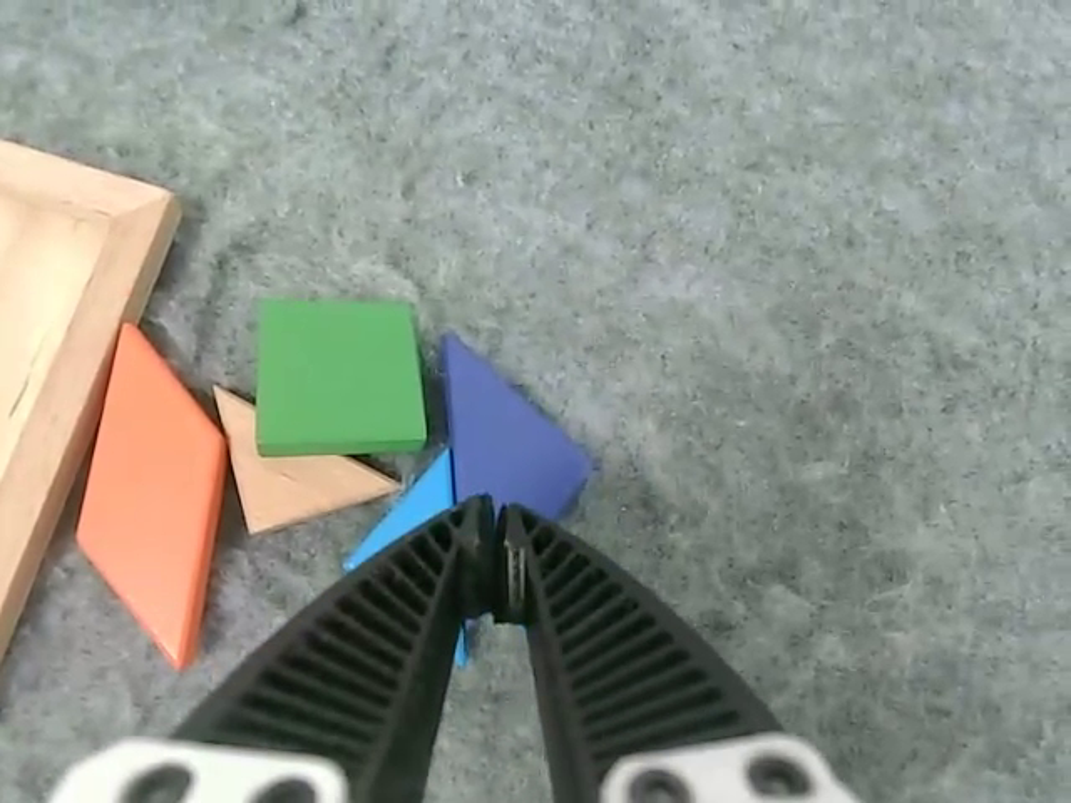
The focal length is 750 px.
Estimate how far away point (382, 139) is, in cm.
19.7
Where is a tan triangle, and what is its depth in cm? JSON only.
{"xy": [285, 492], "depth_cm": 16.4}
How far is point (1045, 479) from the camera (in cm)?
20.6
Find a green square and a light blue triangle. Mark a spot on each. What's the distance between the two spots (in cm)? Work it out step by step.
Green square: at (340, 385), depth ≈ 16.6 cm
Light blue triangle: at (429, 497), depth ≈ 16.8 cm
Offset in the image plane ≈ 3.1 cm
Depth offset = 16.8 - 16.6 = 0.2 cm
Total distance = √(offset in the image plane² + depth offset²) = √(3.1² + 0.2²) = 3.1 cm
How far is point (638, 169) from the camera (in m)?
0.21
